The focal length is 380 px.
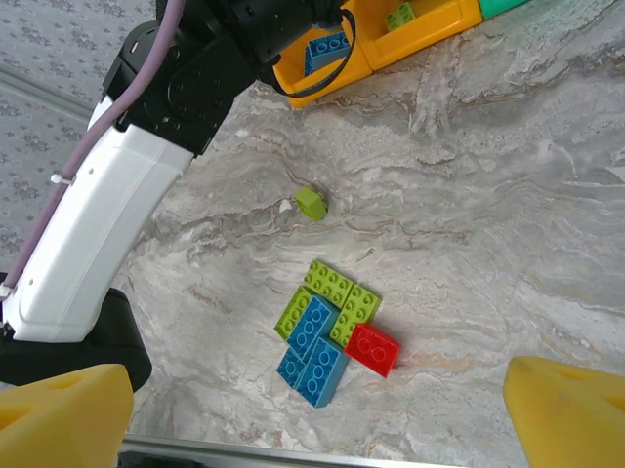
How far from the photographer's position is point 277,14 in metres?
0.24

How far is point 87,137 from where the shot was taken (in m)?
0.24

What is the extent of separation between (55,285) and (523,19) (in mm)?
458

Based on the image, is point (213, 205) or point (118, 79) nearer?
point (118, 79)

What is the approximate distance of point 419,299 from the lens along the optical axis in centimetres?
36.2

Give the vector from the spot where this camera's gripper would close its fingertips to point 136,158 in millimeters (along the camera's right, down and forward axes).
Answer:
(-114, -84, 148)

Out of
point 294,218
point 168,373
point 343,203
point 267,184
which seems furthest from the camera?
point 168,373

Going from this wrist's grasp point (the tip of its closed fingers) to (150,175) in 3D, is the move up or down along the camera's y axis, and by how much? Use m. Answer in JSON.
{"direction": "up", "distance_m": 0.074}

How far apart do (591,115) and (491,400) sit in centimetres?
24.4

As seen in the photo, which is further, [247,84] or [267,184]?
[267,184]

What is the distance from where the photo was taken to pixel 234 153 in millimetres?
612

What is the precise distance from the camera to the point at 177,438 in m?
0.54

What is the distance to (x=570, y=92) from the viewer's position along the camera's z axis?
31.8 centimetres

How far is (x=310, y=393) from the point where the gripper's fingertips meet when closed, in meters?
0.32

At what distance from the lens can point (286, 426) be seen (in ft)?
1.40

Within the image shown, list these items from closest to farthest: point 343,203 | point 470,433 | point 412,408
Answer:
point 470,433, point 412,408, point 343,203

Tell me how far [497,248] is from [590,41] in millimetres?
190

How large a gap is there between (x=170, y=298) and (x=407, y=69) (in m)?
0.50

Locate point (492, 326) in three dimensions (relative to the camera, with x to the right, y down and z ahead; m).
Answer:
(0.149, 0.077, 0.316)

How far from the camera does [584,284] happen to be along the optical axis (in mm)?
282

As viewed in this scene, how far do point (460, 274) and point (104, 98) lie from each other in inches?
12.43

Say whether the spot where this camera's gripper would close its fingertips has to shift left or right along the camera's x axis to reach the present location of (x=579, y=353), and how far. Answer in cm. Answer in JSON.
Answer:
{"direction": "right", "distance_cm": 19.2}

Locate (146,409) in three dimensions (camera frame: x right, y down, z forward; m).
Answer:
(-0.267, 0.281, 0.605)

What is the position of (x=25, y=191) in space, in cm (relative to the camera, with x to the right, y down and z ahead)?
(-60.5, -9.0, 79.2)

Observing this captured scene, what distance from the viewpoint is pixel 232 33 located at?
0.787 feet

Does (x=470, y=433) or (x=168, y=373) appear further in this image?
(x=168, y=373)

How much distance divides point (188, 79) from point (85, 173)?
93 millimetres
